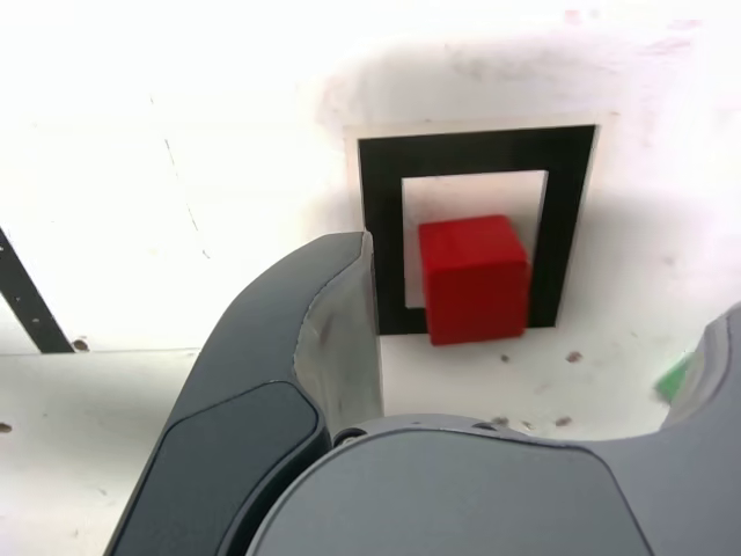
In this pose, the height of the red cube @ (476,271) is 39 millimetres.
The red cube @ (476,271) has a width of 41 millimetres.
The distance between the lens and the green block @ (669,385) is 263 millimetres.
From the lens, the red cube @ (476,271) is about 176 millimetres away.
